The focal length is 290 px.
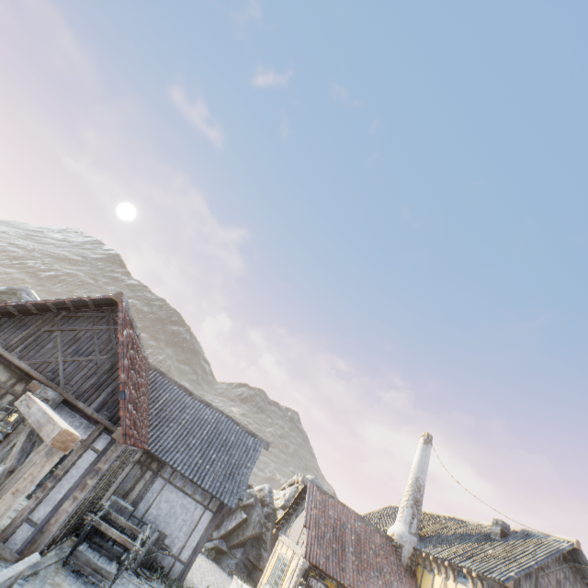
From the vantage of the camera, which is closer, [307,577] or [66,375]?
[66,375]

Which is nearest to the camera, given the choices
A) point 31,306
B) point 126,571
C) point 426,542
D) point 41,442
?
point 41,442

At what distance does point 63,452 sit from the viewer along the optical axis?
3213 millimetres

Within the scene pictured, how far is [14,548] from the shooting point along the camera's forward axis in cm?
670

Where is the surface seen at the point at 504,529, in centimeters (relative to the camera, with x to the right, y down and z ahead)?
(1044, 1167, 1455)

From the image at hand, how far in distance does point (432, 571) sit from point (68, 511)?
1641cm

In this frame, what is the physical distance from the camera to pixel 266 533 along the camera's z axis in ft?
64.3

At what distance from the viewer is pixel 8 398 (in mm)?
7930

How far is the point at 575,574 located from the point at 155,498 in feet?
59.4

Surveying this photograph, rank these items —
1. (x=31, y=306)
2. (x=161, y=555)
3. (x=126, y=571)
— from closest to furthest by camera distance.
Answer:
(x=31, y=306)
(x=126, y=571)
(x=161, y=555)

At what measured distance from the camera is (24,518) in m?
6.95

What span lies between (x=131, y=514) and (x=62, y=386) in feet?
21.8

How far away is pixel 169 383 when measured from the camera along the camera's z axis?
15398 millimetres

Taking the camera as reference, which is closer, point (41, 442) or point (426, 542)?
point (41, 442)

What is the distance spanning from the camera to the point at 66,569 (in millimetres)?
7645

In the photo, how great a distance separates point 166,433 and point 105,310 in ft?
21.9

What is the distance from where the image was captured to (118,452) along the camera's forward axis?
817 cm

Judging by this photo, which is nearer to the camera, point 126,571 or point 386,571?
point 126,571

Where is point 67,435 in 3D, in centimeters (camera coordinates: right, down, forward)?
(-249, 155, 323)

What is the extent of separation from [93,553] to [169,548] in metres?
2.99

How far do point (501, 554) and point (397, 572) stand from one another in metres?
4.89

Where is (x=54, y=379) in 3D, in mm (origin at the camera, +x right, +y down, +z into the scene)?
(-6684, 2399, 8211)

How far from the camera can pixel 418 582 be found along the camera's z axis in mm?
14656
